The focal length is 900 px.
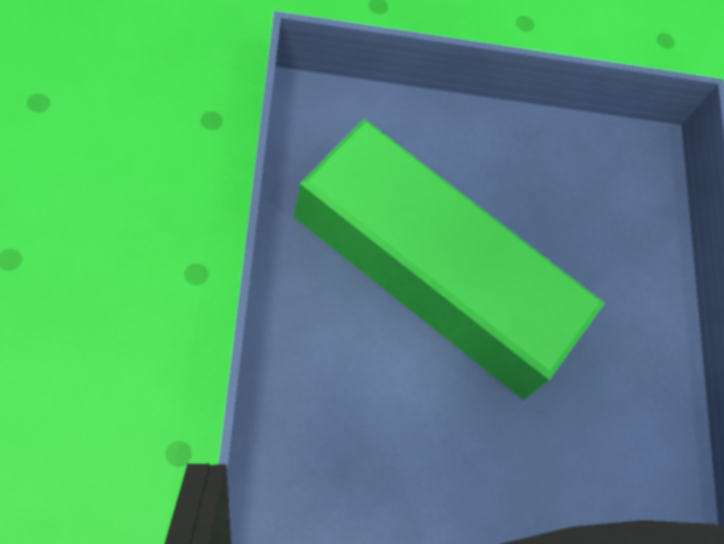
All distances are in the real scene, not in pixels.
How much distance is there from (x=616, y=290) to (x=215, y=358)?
11.9cm

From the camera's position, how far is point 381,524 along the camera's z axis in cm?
23.0

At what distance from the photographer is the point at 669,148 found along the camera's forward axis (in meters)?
0.291

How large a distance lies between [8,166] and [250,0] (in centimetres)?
9.3

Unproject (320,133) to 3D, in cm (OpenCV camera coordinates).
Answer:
(-1.2, -4.2, 27.3)

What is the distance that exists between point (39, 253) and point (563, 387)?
0.491 feet

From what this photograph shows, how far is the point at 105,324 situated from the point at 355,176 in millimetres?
78

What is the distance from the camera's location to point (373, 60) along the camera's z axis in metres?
0.273

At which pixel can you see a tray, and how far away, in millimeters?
(409, 414), 243 millimeters

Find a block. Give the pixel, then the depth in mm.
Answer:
[445,258], 236 mm

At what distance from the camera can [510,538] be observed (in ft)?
0.768

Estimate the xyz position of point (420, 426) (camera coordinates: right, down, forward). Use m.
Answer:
(0.016, 0.042, 0.242)

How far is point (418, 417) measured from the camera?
0.797 feet

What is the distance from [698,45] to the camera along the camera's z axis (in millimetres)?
314

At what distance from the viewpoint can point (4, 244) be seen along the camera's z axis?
0.247 meters

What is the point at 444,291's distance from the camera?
233mm
